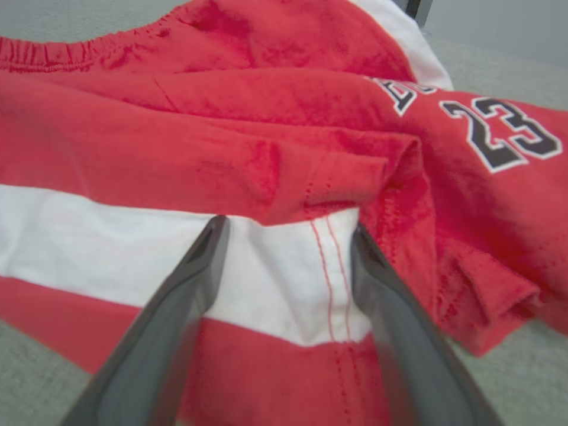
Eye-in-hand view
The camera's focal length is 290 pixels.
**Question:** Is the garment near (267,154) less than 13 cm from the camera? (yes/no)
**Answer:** yes

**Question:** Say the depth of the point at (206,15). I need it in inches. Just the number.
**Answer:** 5.9

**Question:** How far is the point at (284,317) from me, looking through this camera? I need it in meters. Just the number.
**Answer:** 0.093

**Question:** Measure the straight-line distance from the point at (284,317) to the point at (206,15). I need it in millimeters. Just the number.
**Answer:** 156

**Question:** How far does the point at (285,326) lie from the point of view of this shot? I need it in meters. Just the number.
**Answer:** 0.091

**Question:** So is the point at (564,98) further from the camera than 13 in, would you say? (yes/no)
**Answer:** no

